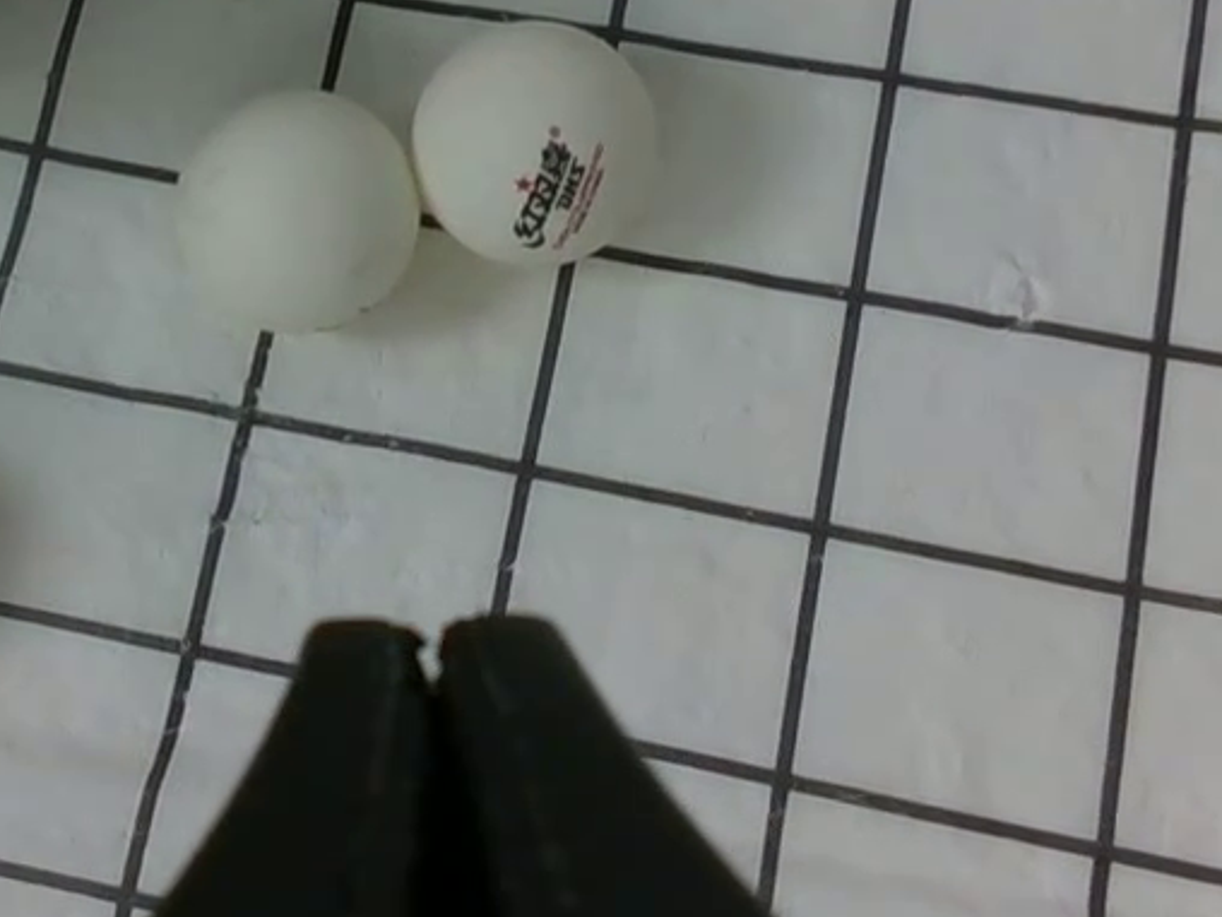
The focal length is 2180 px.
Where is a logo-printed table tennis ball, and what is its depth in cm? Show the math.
Location: (537, 162)
Edges: (414, 144), (653, 144)
Size in the image = 653 - 414 = 239 px
Physical size ≈ 3.7 cm
Distance from the camera = focal length × physical size / size in the image = 2180 × 3.7 / 239 = 33.7 cm
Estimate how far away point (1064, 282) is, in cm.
35.6
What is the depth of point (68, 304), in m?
0.375
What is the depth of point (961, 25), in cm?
37.3
